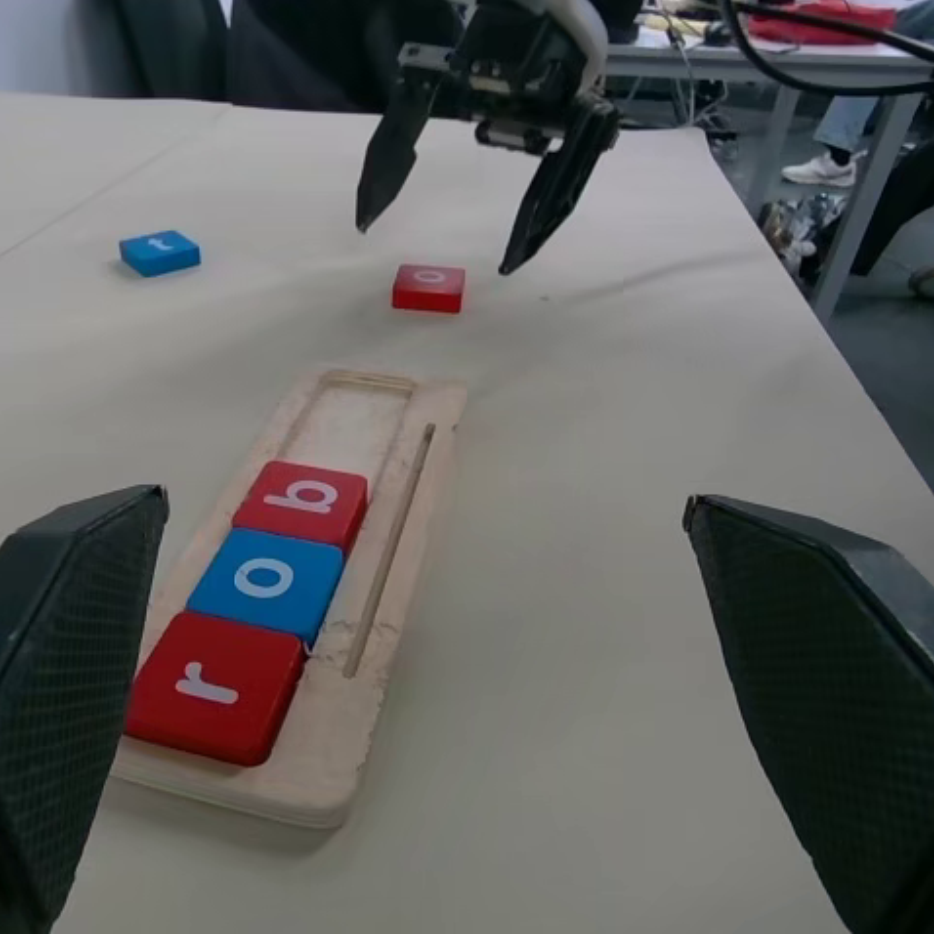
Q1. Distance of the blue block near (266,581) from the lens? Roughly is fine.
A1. 8 in

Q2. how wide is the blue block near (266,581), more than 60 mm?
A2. No

